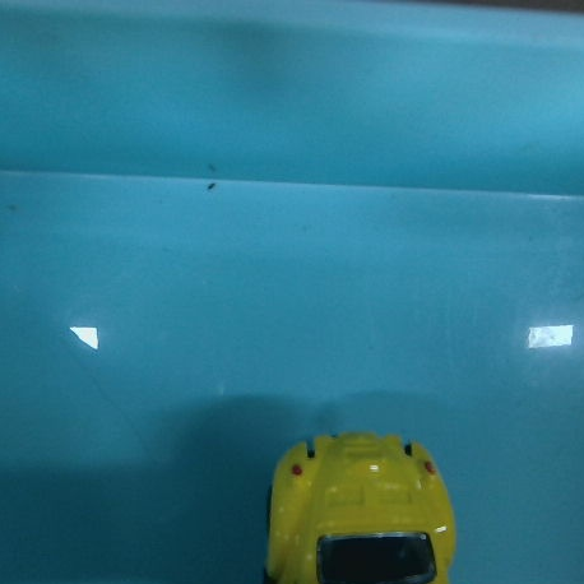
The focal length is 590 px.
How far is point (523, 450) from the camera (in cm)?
19.1
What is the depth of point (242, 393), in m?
0.182
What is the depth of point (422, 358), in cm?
18.7
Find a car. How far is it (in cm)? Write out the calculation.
Location: (362, 528)
Edges: (268, 522), (454, 522)
Size in pixels = 454 - 268 = 186 px
Real size ~ 4.2 cm
Distance = focal length * real size / size in pixels = 590 * 4.2 / 186 = 13.3 cm
